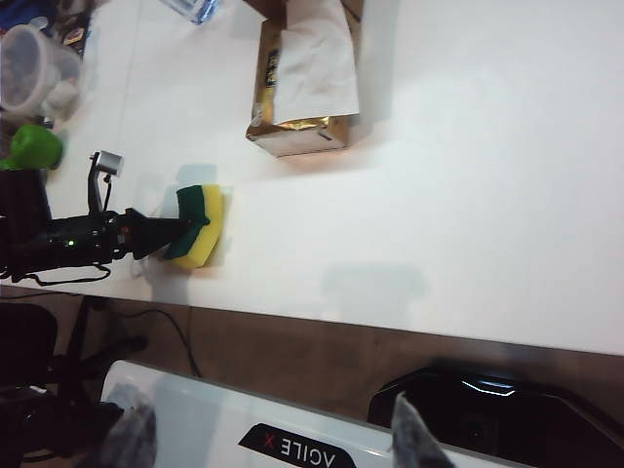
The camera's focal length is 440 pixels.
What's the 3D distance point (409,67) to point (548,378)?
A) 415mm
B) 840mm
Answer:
B
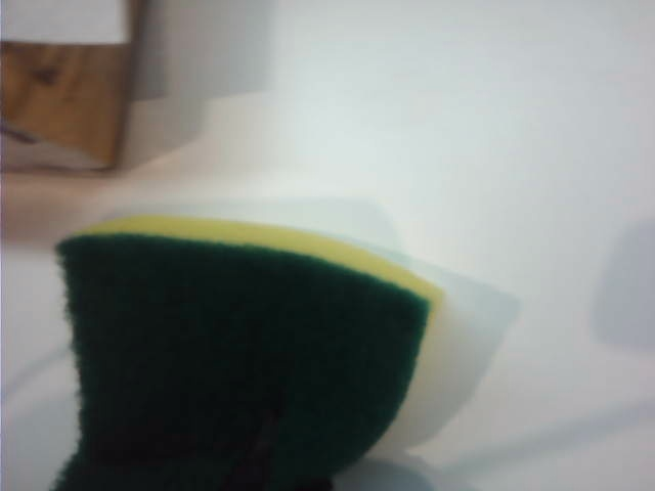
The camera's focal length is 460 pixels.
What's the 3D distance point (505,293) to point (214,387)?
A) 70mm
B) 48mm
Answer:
A
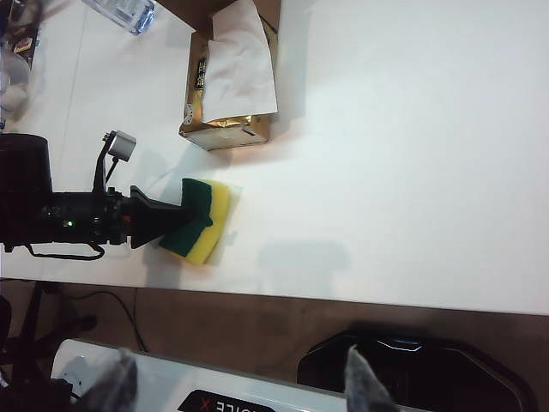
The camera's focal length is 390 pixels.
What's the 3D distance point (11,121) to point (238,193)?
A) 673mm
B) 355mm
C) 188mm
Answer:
A
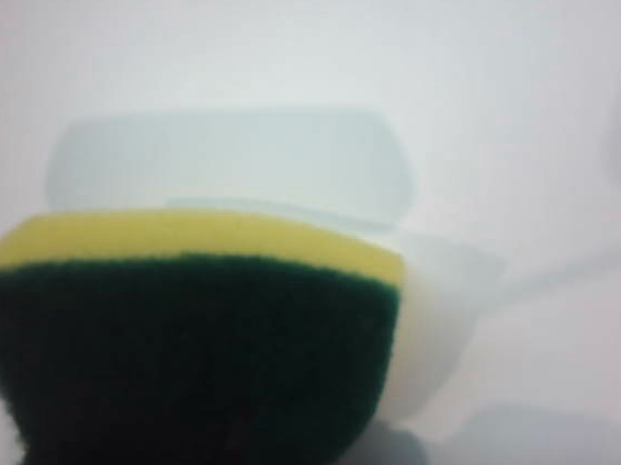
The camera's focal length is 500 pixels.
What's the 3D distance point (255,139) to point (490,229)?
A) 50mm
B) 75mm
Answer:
A
